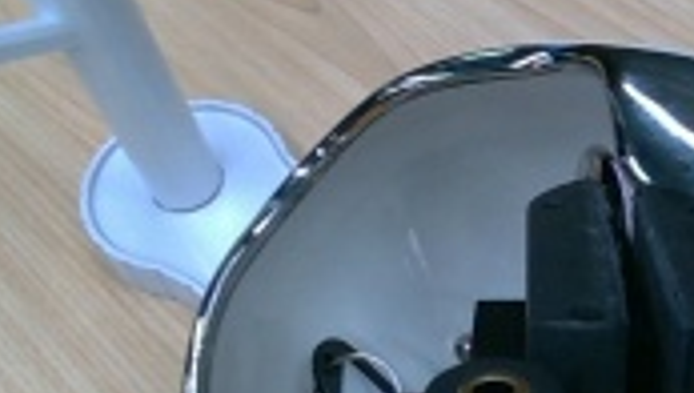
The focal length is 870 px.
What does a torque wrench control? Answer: How tightly a bolt is turned
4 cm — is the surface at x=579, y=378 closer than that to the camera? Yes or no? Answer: No.
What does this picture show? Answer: It shows a white post on a rounded base on a wood-grain surface, next to a shiny-rimmed, pale-lined shell with dark parts in front of it.
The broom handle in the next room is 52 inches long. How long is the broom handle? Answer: 52 inches
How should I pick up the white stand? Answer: Grip its upright post and keep it level.
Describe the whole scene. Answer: A white post on a rounded base stands on a light wood-grain surface at the left. At the right, a large curved shell with a shiny dark rim and a pale inside fills much of the view. Black parts, one with a brass-coloured ring, sit at the lower right.
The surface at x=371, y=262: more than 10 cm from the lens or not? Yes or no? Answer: Yes.
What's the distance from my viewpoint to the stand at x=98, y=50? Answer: 20.8 cm.
